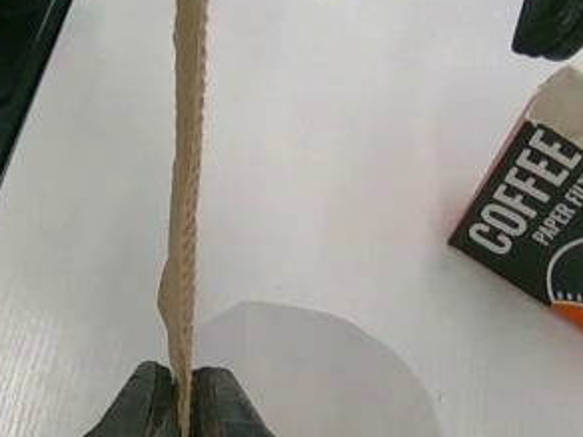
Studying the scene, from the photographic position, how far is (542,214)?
18.82 inches

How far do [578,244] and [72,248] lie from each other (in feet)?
1.001

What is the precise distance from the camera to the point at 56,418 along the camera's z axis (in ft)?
1.410

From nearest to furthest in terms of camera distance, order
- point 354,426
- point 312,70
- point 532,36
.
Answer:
point 532,36, point 354,426, point 312,70

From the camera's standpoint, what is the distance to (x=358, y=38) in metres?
0.633

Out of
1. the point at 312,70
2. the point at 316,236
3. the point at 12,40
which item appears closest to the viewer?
the point at 316,236

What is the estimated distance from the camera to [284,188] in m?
0.544

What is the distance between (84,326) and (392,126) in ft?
0.880

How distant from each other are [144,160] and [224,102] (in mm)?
79

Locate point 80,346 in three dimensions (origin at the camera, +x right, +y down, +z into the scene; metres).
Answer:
(-0.126, 0.077, 0.456)

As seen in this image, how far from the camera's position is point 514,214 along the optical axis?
0.489 metres

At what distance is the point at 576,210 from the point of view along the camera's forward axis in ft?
1.515

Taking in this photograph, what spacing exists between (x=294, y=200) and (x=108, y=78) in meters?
0.165

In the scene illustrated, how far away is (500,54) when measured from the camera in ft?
2.124

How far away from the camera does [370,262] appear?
523mm

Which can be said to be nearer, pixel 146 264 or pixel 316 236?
pixel 146 264

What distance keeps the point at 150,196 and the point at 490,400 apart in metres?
0.251

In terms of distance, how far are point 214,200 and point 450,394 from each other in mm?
195

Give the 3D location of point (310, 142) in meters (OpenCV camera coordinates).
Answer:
(0.012, -0.053, 0.569)

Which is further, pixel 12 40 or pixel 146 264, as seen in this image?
pixel 12 40

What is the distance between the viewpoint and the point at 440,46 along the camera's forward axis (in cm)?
64.2

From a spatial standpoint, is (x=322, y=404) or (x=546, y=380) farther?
(x=546, y=380)

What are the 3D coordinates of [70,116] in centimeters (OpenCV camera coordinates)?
(-15.6, -7.2, 54.6)
